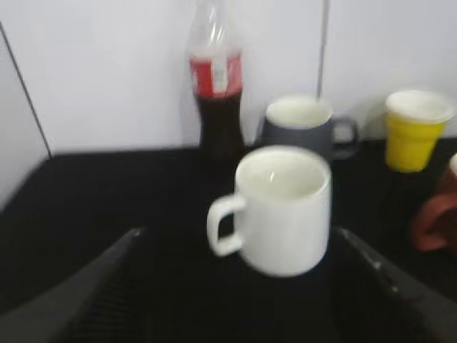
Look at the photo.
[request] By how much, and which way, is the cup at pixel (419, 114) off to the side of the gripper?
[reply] right: 8.6 in
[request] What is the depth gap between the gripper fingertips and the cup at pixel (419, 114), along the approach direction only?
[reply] 12.1 in
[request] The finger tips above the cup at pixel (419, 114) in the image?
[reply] no
